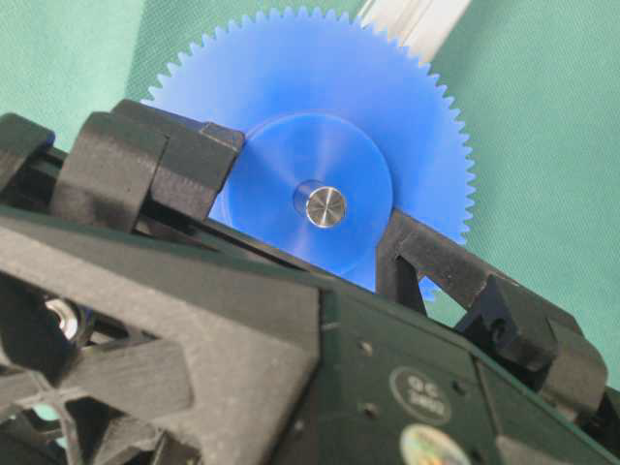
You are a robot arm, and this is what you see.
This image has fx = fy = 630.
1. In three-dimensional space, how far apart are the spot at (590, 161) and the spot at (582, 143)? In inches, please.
0.3 inches
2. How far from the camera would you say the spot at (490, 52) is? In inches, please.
8.2 inches
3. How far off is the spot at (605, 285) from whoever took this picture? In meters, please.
0.221 meters
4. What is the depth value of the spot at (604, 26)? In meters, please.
0.206 meters
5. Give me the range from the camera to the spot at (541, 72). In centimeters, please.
20.9 centimeters
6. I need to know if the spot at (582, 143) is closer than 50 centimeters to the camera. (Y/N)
Y
